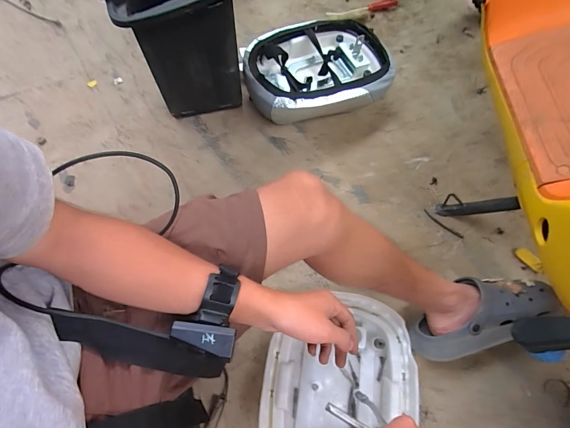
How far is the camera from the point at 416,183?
785 mm

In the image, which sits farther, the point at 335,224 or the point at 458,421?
the point at 458,421

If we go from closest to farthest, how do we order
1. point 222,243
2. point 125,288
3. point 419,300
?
1. point 125,288
2. point 222,243
3. point 419,300

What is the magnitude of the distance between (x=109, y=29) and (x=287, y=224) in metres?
0.932

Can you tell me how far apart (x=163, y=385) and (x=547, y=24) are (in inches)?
35.02

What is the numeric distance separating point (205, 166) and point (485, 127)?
2.351ft

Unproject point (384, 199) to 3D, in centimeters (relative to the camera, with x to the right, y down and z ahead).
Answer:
(23.5, -3.3, 77.1)

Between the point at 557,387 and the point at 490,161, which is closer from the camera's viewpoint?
the point at 557,387

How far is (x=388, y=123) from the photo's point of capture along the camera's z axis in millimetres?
851

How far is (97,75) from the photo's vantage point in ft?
2.906

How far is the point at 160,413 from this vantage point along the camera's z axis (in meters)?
0.355

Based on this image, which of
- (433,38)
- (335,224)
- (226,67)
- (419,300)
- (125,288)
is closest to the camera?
(125,288)

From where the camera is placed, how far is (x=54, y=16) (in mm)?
937

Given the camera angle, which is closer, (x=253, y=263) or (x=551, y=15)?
(x=253, y=263)

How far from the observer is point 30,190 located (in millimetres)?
282

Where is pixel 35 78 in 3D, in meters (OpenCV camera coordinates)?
(-0.672, -0.365, 0.886)

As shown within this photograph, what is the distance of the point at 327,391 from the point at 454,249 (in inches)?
16.00

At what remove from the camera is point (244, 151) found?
2.679 ft

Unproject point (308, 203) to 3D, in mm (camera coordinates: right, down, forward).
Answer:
(31, -14, 433)

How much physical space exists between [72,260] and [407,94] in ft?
2.802

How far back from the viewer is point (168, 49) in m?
0.620

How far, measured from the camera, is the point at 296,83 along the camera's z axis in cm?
77.9

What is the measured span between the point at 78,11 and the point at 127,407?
110.6 centimetres
